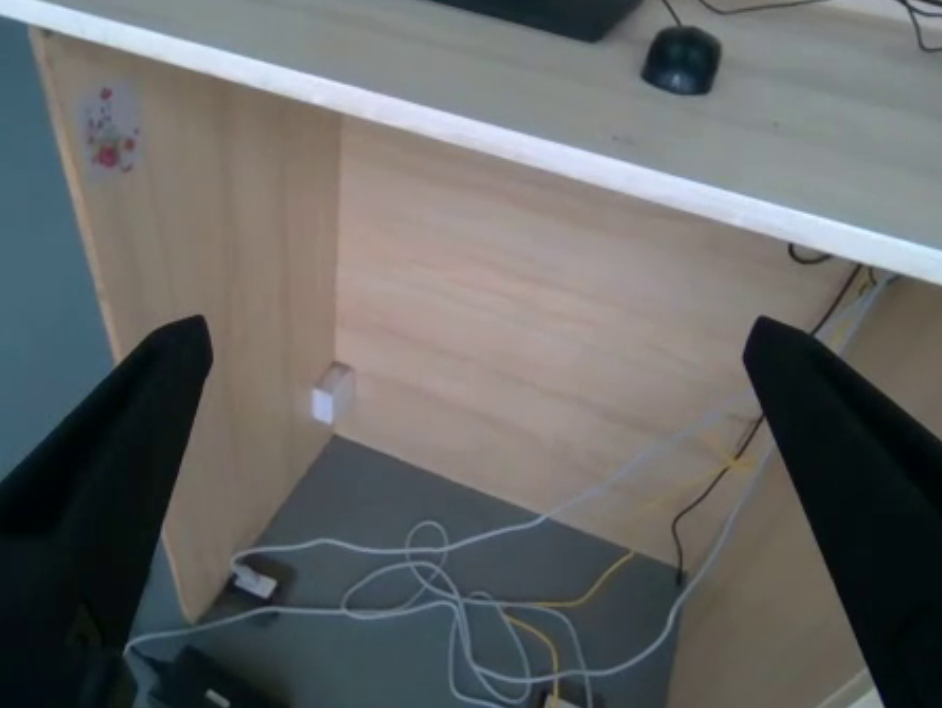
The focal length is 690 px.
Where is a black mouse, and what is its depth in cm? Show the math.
Location: (683, 53)
Edge pixels: (649, 48), (717, 71)
Size in the image = √((717 − 649)² + (71 − 48)²) = 72 px
Actual size ≈ 5.0 cm
Depth = focal length × actual size / size in the image = 690 × 5.0 / 72 = 47.9 cm
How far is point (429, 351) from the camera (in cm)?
121.0
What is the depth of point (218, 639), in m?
1.172
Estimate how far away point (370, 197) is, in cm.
105.0
